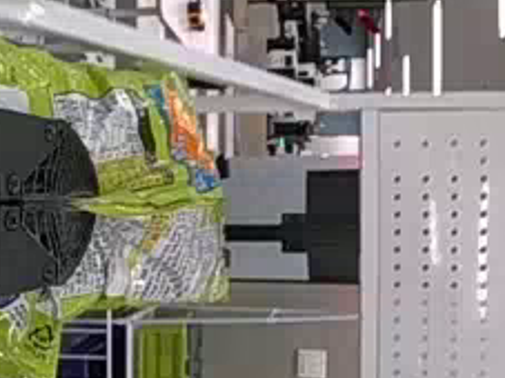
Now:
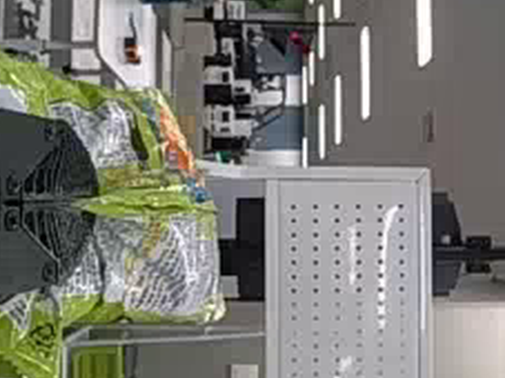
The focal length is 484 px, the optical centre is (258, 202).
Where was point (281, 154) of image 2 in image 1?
[344, 141]
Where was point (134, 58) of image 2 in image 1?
[198, 24]
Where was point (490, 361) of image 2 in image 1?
out of view
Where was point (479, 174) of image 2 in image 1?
out of view
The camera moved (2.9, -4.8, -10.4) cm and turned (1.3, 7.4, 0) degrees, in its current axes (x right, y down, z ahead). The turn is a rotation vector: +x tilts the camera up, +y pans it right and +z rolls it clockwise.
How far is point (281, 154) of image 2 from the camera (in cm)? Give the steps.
Same point in image 1: (344, 141)
Lens distortion: small
Corrected for the turn = (344, 141) rotated by (-1.3, -7.4, 0) degrees = (280, 153)
Shift in x = 280 - 281 = -1 px, too small to triangulate
Estimated depth ≈ 808.0 cm
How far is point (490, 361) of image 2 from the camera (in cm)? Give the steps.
Same point in image 1: out of view, so can't triangulate
Estimated depth ≈ 218.9 cm
